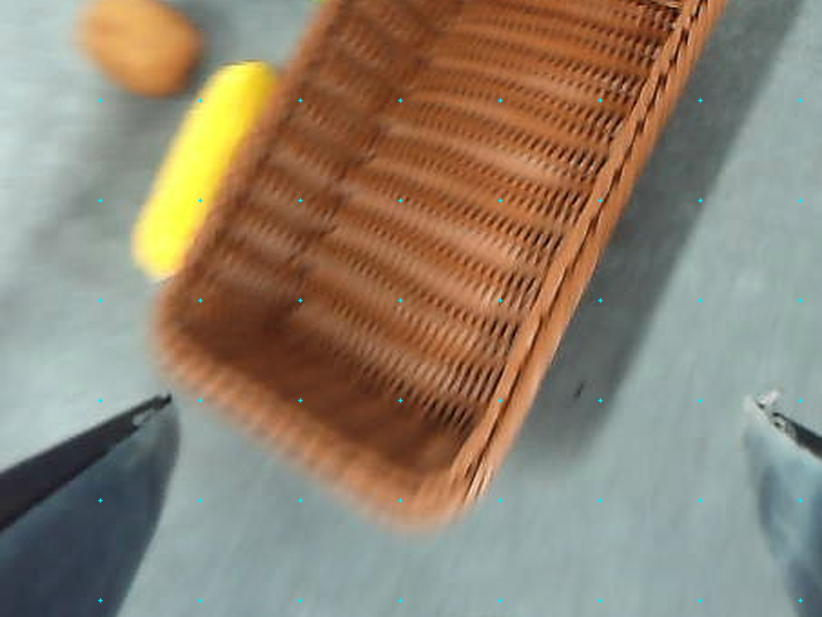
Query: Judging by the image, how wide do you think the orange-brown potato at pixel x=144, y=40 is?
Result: 0.073 metres
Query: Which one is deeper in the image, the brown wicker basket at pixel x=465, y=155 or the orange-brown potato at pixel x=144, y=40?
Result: the orange-brown potato
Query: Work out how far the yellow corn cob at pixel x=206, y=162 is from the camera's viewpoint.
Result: 0.438 metres
